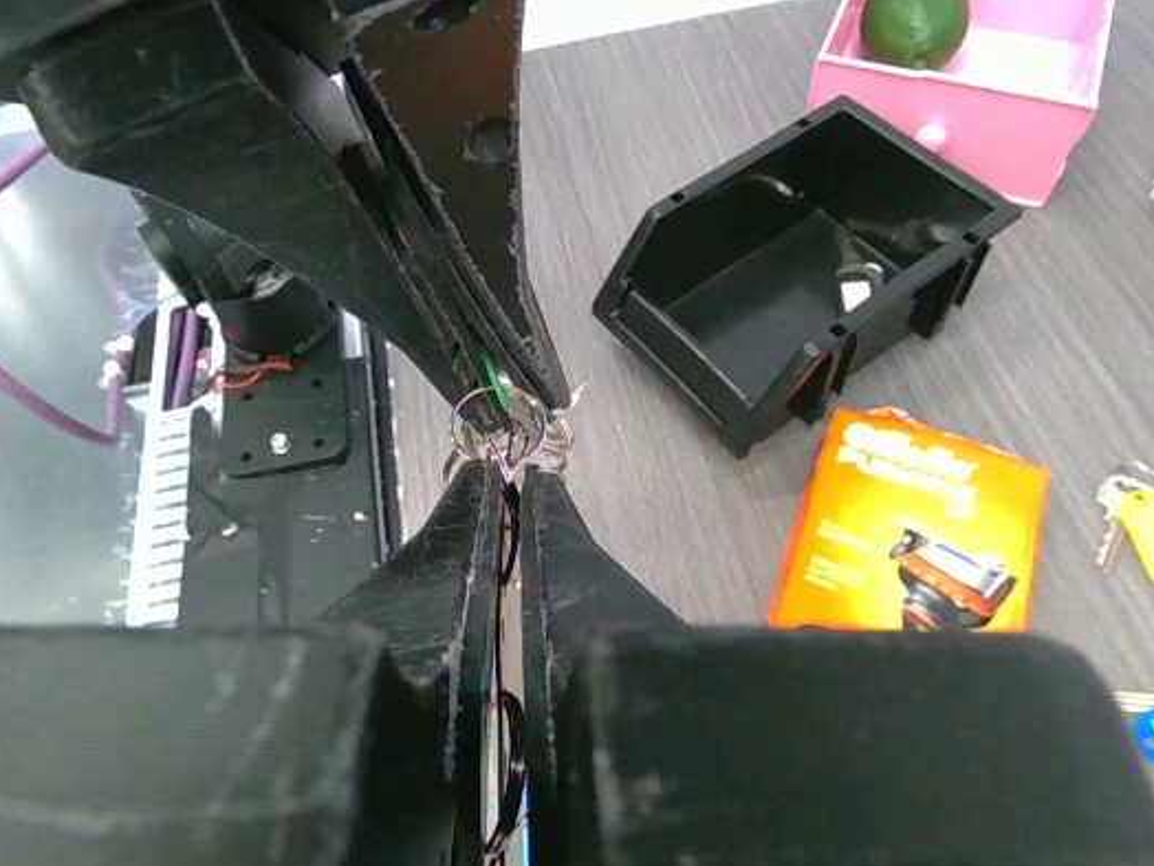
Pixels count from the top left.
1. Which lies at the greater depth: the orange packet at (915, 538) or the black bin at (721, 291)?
The black bin
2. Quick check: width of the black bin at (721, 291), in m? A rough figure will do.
~0.18 meters
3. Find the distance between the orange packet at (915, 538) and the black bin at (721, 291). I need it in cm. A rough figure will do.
~18 centimeters
